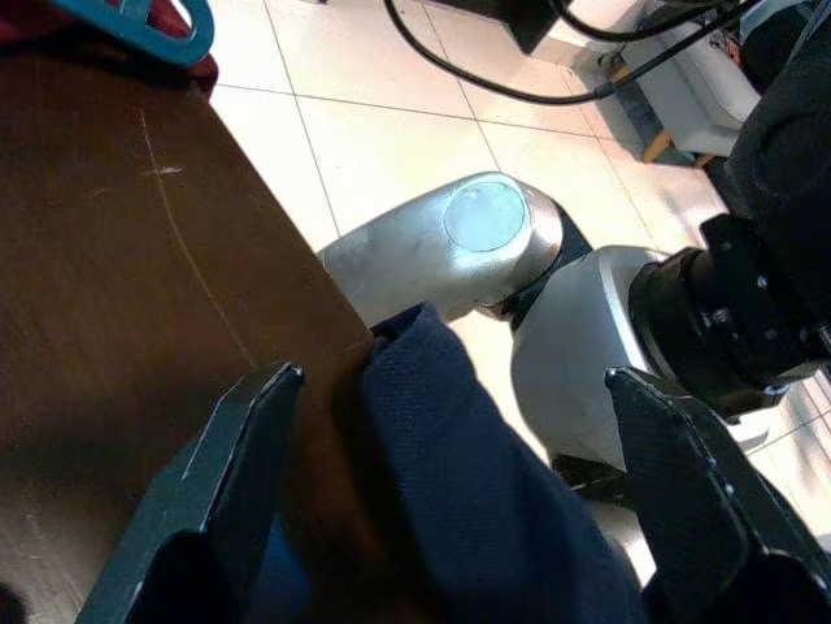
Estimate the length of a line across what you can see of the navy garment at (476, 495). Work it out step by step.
Real size ≈ 4.0 cm
Edge pixels: (414, 535), (536, 458)
Size in the image = sqrt((536 - 414)^2 + (535 - 458)^2) = 144 px
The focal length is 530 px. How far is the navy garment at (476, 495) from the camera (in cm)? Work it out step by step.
Depth = focal length * real size / size in the image = 530 * 4.0 / 144 = 14.7 cm
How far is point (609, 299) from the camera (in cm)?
25.2
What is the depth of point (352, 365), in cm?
15.7
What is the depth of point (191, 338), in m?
0.14
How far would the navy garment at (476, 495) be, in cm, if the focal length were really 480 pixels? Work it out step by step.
Depth = focal length * real size / size in the image = 480 * 4.0 / 144 = 13.3 cm
